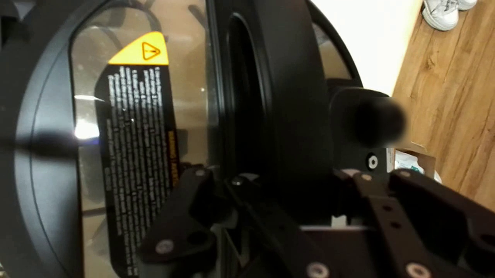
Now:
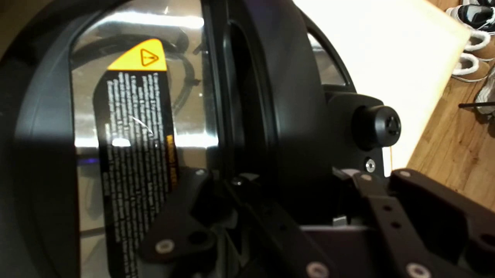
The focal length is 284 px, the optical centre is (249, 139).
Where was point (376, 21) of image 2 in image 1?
out of view
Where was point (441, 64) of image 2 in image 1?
[403, 12]
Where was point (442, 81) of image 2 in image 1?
[408, 27]
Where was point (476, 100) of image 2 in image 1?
out of view
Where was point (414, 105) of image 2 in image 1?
[386, 54]
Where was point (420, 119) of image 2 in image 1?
[394, 64]
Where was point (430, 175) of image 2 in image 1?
[476, 87]
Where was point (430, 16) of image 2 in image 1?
out of view
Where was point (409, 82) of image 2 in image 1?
[377, 36]
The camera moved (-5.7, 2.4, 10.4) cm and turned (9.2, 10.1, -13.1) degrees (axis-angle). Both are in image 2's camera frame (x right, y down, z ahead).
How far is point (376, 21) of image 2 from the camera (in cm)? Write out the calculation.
Match in image 1: out of view, so can't triangulate
Depth by eye ≈ 30.4 cm
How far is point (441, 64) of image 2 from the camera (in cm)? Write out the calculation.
Match in image 1: (403, 12)
Lens distortion: small
Without the rotation = (403, 12) rotated by (-9.2, -10.1, 13.1) degrees = (355, 98)
Shift in x = 355 - 441 = -86 px
Pixels from centre = 355 - 249 = 106 px
Depth = (focal length · move right - pixels from centre · move ahead) / shift = (284 · (-5.7) - 106 · 10.4) / (-86) = (-1618.8 - 1102.4) / (-86) = -2721.2 / (-86) = 31.6 cm
